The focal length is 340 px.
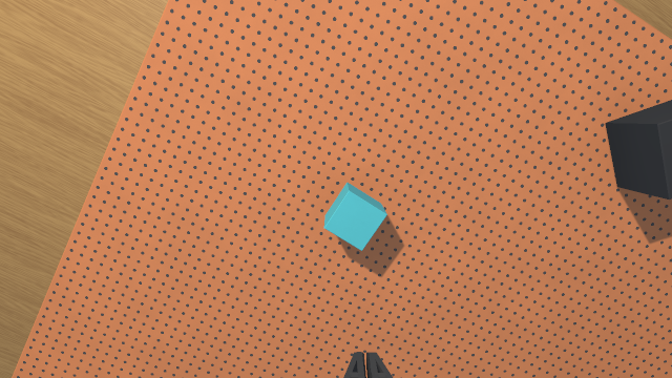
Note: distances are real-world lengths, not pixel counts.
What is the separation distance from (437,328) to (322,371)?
12.9cm

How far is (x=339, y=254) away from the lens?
1.086ft

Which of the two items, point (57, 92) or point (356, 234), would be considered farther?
point (57, 92)

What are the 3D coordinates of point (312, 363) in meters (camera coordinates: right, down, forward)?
(-0.025, 0.185, 0.357)

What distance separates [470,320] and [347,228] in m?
0.18

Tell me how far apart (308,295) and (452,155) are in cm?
19.5

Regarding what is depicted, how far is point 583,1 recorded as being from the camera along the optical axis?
0.935 feet

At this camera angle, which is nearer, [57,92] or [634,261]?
[634,261]

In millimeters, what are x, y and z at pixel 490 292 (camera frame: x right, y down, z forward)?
(156, 105, 341)

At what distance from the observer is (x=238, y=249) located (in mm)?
329

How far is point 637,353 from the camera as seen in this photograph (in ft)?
1.17

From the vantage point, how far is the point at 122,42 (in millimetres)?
1097

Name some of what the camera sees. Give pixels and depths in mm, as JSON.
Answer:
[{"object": "block", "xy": [354, 216], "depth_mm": 283}]

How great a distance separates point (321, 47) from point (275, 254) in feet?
0.64

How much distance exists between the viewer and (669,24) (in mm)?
1096

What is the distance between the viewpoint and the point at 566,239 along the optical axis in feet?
1.08

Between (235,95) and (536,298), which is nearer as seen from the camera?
(235,95)

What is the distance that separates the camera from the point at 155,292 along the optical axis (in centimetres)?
33.8
